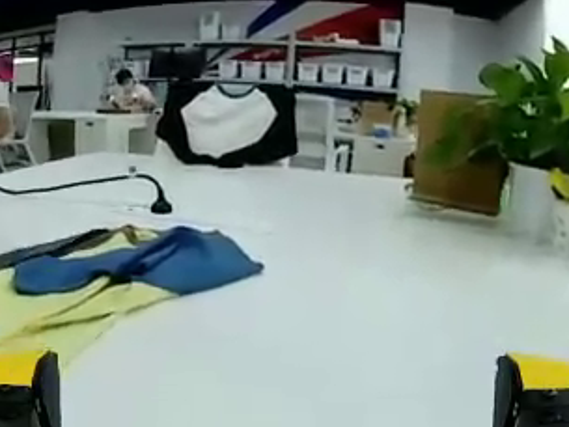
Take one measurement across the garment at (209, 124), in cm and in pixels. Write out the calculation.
Actual span ≈ 46.3 cm
Edge pixels: (159, 122), (295, 128)
Apparent span = √((295 - 159)² + (128 - 122)²) = 136 px
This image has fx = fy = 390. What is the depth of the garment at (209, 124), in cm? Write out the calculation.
Depth = focal length × actual span / apparent span = 390 × 46.3 / 136 = 132.8 cm
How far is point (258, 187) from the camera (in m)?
0.895
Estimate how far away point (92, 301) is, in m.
0.316
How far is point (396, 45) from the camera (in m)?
4.773
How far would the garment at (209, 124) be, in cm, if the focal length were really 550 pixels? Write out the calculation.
Depth = focal length × actual span / apparent span = 550 × 46.3 / 136 = 187.2 cm
